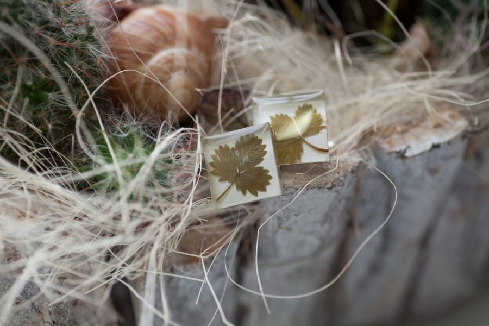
### Could you work out the distance between the pressed green leaf near [242, 165] and the cactus near [128, 162]?
(a) 1 cm
(b) 2 cm
(b) 2 cm

### Find the distance between the transparent square setting near [241, 165] and the camera.
(a) 3 cm
(b) 12 cm
(c) 24 cm
(d) 6 cm
(b) 12 cm

### the camera and the pressed green leaf near [242, 165] less than 20 cm apart?
(a) No
(b) Yes
(b) Yes

